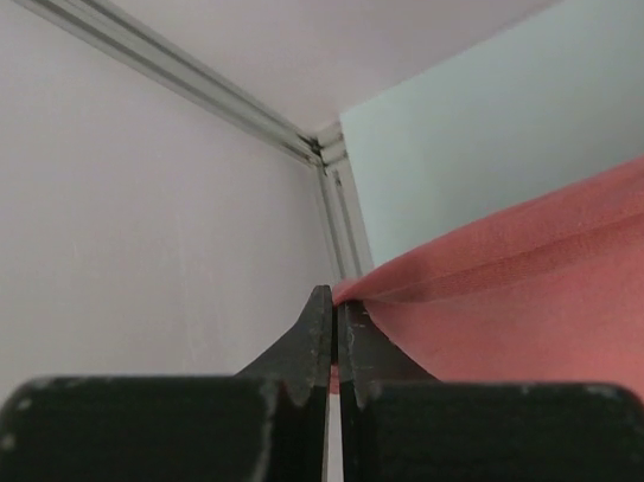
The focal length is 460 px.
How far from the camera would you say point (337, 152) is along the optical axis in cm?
67.8

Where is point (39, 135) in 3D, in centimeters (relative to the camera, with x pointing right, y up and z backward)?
(-19.7, 7.3, -32.8)

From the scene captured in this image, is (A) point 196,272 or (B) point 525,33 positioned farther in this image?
(B) point 525,33

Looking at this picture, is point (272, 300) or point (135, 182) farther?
point (272, 300)

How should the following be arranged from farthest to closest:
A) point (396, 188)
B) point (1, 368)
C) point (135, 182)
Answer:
point (396, 188) > point (135, 182) > point (1, 368)

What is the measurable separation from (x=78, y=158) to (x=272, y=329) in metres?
0.241

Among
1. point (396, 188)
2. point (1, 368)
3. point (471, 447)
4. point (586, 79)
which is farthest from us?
point (396, 188)

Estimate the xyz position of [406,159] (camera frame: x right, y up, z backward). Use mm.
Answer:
(105, 104, -587)

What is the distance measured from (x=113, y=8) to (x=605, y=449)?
0.478m

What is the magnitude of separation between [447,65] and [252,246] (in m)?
0.334

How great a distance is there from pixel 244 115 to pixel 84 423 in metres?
0.556

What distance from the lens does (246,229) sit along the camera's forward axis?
1.666 ft

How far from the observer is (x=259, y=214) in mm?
539

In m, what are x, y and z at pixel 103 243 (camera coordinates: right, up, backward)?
(-0.160, -0.002, -0.343)

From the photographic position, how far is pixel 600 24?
1.607ft

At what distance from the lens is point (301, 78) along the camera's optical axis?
21.94 inches

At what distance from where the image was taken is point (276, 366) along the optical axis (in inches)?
3.32

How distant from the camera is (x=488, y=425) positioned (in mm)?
32

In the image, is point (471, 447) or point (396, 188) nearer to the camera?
point (471, 447)

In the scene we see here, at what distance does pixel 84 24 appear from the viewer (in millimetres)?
390

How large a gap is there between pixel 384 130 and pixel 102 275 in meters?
0.403

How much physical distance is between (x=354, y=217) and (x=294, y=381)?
1.885ft

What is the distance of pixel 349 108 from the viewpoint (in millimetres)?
638
